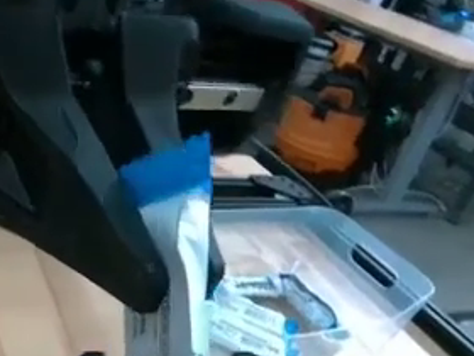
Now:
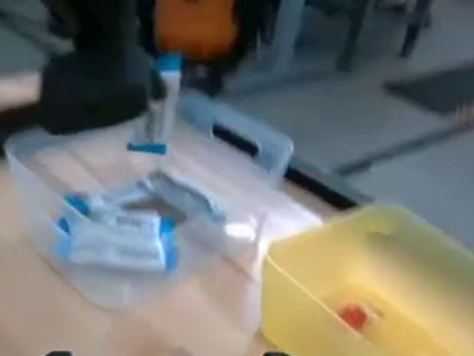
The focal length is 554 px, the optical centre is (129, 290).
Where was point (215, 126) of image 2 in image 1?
[355, 249]
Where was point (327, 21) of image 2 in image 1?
[446, 169]
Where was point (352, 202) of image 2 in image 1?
[472, 355]
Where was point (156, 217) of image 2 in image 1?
[282, 317]
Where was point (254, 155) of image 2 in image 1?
[386, 286]
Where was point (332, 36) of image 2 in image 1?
[448, 185]
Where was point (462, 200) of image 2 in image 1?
out of view
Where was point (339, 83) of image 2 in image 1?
[446, 232]
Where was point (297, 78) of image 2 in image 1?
[404, 216]
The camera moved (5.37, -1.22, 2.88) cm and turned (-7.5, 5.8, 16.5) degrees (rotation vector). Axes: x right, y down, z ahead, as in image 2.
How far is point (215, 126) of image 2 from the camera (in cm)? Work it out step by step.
Match in image 1: (355, 249)
Lens distortion: small
Corrected for the turn = (355, 249) rotated by (7.5, -5.8, -16.5) degrees = (267, 124)
Shift in x = 267 - 215 = 52 px
Pixels from centre = 267 - 129 = 138 px
Depth = (focal length × move right - pixels from centre × move ahead) / shift = (554 × 5.37 - 138 × 2.88) / 52 = (2974.98 - 397.44) / 52 = 2577.54 / 52 = 49.6 cm
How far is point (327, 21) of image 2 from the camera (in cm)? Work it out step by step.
Match in image 1: (446, 169)
Lens distortion: small
Corrected for the turn = (446, 169) rotated by (7.5, -5.8, -16.5) degrees = (332, 20)
Shift in x = 332 - 327 = 5 px, too small to triangulate
Depth ≈ 310.2 cm
